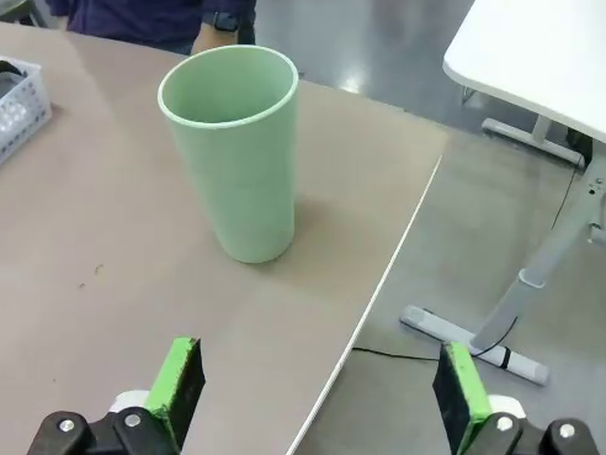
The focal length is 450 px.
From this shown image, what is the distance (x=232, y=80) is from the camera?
299 millimetres

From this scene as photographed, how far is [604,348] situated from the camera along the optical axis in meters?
1.165

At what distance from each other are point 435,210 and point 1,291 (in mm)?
1388

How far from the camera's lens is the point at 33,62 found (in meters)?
0.605

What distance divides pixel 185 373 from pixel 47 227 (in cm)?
35.6

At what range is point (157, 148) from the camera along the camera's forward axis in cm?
45.6

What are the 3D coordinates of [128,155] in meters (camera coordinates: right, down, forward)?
(-0.188, -0.076, 0.451)

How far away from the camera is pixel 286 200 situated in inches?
12.48

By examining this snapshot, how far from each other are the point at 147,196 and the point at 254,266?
5.44 inches

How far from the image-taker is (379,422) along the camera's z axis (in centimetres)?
109.3

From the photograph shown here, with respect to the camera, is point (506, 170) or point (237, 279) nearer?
point (237, 279)

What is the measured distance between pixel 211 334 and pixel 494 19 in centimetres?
64.5

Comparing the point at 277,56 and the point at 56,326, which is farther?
the point at 56,326

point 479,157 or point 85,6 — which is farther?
point 479,157

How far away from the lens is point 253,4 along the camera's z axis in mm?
588

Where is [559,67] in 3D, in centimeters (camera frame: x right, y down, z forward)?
(37.7, -23.0, 54.6)

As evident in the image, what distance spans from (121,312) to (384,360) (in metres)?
0.985

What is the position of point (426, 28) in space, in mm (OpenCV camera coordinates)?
(699, -1104, 2256)

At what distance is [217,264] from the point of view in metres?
0.367

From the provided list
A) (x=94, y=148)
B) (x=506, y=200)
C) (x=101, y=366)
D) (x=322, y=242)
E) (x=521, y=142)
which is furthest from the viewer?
(x=521, y=142)

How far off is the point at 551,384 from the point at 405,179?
3.537 ft

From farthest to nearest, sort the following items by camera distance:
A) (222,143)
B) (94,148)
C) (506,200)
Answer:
(506,200)
(94,148)
(222,143)

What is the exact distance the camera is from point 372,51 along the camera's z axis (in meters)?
2.120
